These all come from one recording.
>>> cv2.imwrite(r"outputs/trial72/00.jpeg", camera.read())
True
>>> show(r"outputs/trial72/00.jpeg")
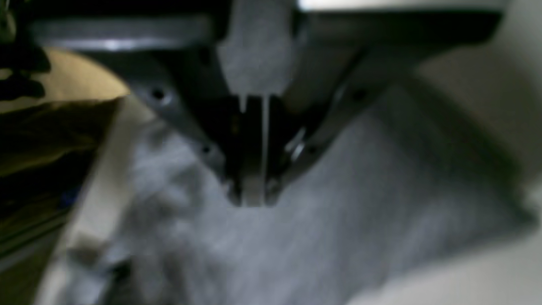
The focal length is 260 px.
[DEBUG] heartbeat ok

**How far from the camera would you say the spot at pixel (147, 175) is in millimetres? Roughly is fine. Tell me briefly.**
About 238 millimeters.

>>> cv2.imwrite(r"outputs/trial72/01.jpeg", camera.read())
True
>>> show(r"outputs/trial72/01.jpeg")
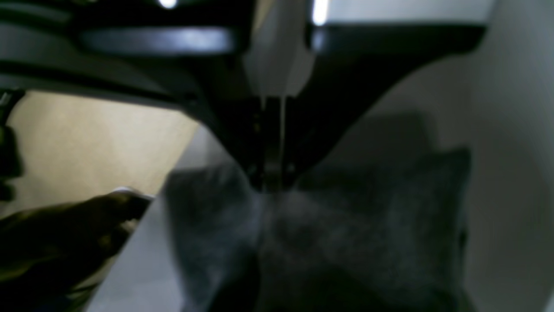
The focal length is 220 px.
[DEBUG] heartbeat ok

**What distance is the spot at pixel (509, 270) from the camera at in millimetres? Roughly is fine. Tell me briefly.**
128 millimeters.

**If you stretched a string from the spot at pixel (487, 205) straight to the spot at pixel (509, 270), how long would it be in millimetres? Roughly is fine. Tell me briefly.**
About 41 millimeters.

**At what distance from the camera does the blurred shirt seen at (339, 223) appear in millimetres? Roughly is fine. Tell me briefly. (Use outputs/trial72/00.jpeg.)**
167 millimeters.

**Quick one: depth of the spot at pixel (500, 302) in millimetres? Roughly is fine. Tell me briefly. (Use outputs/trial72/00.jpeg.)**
Around 143 millimeters.

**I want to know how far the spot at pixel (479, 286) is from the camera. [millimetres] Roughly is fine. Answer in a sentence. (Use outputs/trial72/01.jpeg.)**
The camera is 132 millimeters from the spot at pixel (479, 286).

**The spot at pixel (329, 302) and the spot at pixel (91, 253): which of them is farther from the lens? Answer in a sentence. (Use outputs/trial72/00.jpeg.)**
The spot at pixel (91, 253) is farther.

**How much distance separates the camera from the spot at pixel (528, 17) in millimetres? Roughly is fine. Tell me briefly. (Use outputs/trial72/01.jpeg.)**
Close to 118 millimeters.

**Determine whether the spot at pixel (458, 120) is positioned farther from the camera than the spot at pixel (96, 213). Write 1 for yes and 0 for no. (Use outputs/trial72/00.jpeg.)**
0

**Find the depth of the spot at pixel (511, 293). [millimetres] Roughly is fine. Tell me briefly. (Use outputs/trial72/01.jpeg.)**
About 128 millimeters.

